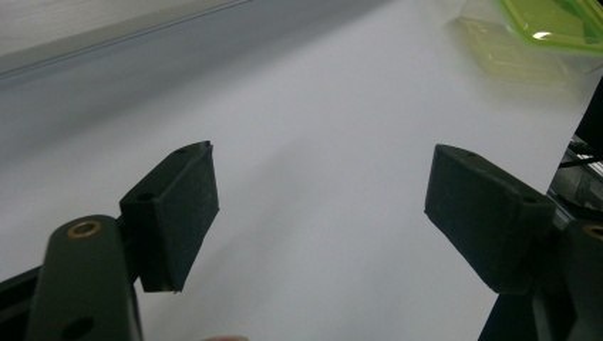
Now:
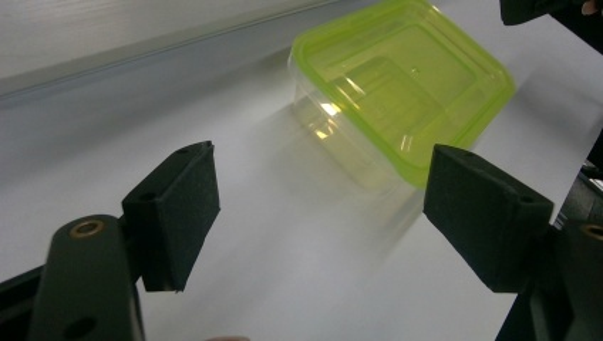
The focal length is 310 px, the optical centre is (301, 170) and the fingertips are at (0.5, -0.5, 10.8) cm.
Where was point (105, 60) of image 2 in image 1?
[94, 40]
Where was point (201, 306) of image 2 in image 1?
[202, 300]
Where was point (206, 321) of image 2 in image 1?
[208, 315]
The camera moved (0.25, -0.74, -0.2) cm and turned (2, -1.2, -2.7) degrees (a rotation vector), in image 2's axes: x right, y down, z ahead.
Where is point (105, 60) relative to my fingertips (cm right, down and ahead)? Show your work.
In image 1: (94, 40)
Lens distortion: small
Corrected for the turn = (94, 40) rotated by (-2, 1.2, 2.7) degrees = (112, 45)
Disparity in y = 45 - 60 = -15 px
Pixels from centre = 45 - 170 = -125 px
Depth = (focal length * move down - pixels from centre * move ahead) / disparity = (310 * (-0.74) - (-125) * (-0.2)) / (-15) = (-229.4 - 25) / (-15) = -254.4 / (-15) = 17.0 cm
Right of the camera: about -10.9 cm
Down from the camera: about -6.1 cm
From the fingertips = (right, down, depth) - fingertips = (-10.9, -6.1, 17.0) - (0.5, -0.5, 10.8) = (-11.4, -5.6, 6.2) cm
Is that point where the fingertips would close? no
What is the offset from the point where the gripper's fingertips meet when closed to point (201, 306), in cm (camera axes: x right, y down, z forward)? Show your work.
In image 1: (202, 300)
Lens distortion: small
Corrected for the turn = (202, 300) rotated by (-2, 1.2, 2.7) degrees = (201, 307)
Disparity in y = 307 - 306 = 1 px, too small to triangulate
Estimated depth: about 14.1 cm
Right of the camera = (x - centre x) * depth / focal length = (201 - 301) * 14.1 / 310 = -4.5 cm
Down from the camera = (y - centre y) * depth / focal length = (306 - 170) * 14.1 / 310 = 6.2 cm
From the fingertips = (right, down, depth) - fingertips = (-4.5, 6.2, 14.1) - (0.5, -0.5, 10.8) = (-5.0, 6.7, 3.3) cm
Is that point where the fingertips would close? no
